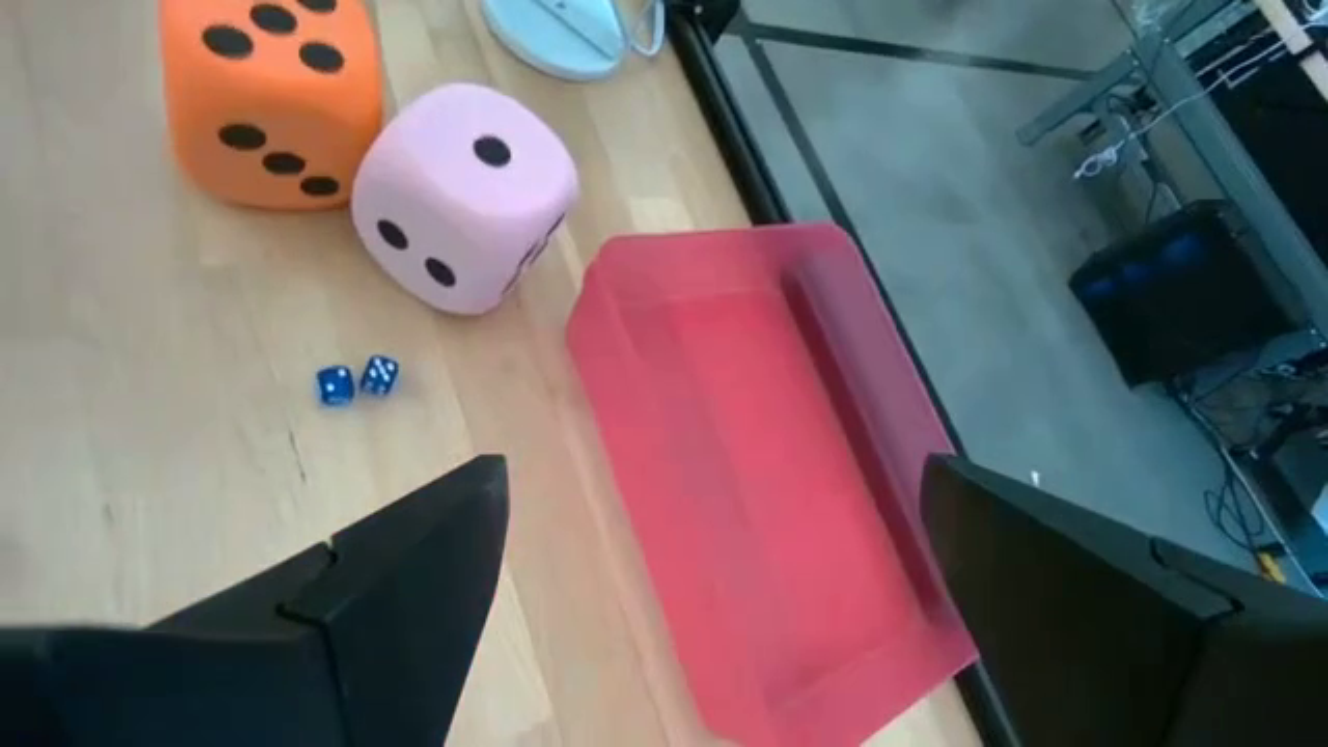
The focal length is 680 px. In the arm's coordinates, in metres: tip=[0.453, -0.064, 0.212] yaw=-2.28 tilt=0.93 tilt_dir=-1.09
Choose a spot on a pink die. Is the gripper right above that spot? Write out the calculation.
Pink die: pixel (461, 198)
Going straight down, the gripper lands at: (453, 629)
Gap right in the image ≈ -0.035 m
Gap up in the image ≈ 0.156 m
Image right, in the arm's axes = (cos(yaw), sin(yaw)) = (cos(-2.28), sin(-2.28)) = (-0.651, -0.759)
Image up, in the arm's axes = (-sin(yaw), cos(yaw)) = (0.759, -0.651)
Move = gap right × image right + gap up × image up = -0.035 × (-0.651, -0.759) + 0.156 × (0.759, -0.651) = (0.141, -0.075) m
New position = tip + move = (0.453, -0.064) + (0.141, -0.075) = (0.594, -0.139) m
Length of the move = √(0.141² + (-0.075)²) = 0.160 m
Lined up (within 0.02 m)? 0.160 ≥ 0.02, so no
